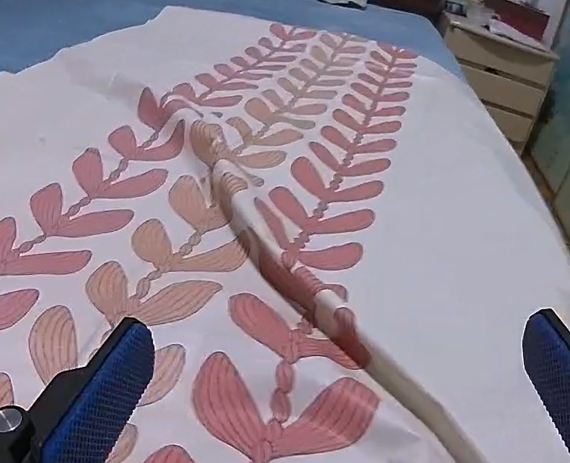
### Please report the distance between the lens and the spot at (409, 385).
0.260 metres

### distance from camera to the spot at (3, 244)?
0.343 metres

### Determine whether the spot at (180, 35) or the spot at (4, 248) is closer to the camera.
the spot at (4, 248)

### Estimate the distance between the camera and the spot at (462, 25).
1.651 metres

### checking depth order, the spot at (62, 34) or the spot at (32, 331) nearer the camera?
the spot at (32, 331)

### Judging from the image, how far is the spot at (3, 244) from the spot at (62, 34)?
0.690 metres

